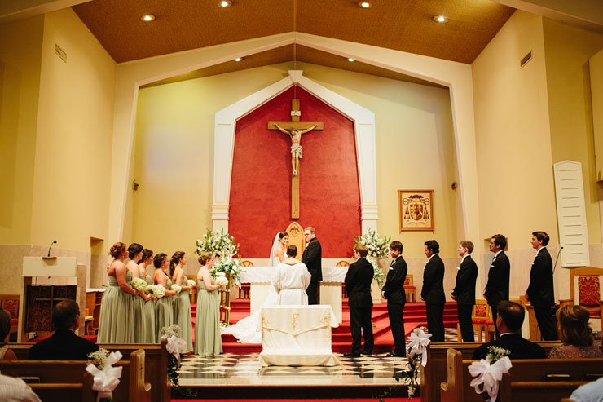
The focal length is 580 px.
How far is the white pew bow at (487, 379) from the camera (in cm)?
276.2
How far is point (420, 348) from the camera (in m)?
4.156
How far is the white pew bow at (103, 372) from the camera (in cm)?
281.6
